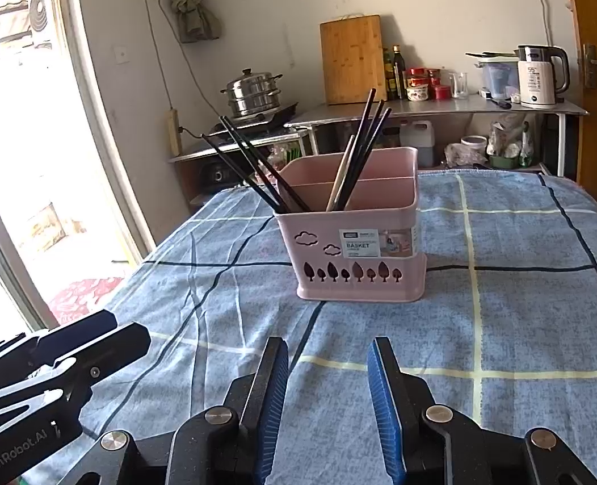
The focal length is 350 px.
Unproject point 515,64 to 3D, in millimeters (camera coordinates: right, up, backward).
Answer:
(863, 747, -1087)

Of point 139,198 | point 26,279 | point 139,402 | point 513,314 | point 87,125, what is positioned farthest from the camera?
point 139,198

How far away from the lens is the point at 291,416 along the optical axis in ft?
0.878

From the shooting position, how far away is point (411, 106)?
131.6 cm

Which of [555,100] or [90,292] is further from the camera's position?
[90,292]

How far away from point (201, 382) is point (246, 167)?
1.480 meters

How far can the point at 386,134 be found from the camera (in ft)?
5.253

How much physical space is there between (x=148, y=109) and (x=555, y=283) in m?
1.708

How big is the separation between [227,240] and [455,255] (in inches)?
14.61

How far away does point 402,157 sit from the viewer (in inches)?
14.74

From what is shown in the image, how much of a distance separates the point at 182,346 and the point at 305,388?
0.545 ft

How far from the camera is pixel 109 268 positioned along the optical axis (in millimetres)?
2326

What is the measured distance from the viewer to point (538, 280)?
320mm

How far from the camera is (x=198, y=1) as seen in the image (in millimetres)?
1559

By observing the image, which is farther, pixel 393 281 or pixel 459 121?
pixel 459 121

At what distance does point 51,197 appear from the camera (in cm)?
338.4

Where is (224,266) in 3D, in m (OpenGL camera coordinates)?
(-0.112, -0.035, -0.519)

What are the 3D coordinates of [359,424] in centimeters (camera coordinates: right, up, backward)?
(4.6, -14.3, -24.5)

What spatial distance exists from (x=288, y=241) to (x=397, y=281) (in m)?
0.125

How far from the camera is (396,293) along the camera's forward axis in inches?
14.23

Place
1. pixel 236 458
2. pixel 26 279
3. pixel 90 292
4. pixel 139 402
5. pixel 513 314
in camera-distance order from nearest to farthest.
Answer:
pixel 236 458 → pixel 513 314 → pixel 139 402 → pixel 26 279 → pixel 90 292

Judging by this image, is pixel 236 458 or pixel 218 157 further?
pixel 218 157

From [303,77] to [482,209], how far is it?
1499 mm
